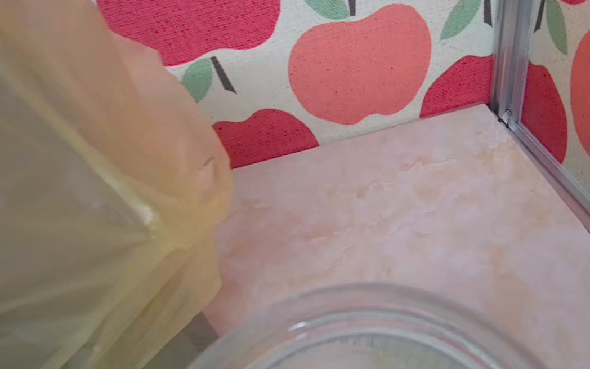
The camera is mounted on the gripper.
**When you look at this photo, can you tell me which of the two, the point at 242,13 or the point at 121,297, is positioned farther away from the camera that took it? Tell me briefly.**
the point at 242,13

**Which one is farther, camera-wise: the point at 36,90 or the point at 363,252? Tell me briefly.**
Probably the point at 363,252.

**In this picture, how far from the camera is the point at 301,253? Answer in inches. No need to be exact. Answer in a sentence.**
Its depth is about 15 inches.

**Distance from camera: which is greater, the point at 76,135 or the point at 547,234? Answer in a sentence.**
The point at 547,234 is the farther one.

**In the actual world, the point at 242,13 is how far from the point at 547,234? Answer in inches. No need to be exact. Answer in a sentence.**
It's about 16 inches.

